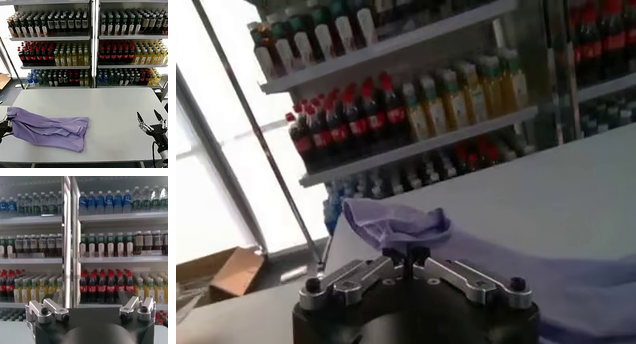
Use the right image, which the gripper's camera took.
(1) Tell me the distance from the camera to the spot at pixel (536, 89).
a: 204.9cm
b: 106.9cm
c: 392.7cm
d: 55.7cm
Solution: b
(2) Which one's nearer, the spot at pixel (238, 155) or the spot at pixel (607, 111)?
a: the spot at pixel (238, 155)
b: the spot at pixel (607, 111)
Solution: b
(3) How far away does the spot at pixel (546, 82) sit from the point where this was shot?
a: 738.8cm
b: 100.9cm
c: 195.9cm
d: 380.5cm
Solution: b
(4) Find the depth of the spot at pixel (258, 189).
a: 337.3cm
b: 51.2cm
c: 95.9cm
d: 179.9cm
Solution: d
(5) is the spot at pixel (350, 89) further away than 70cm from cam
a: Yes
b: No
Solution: a
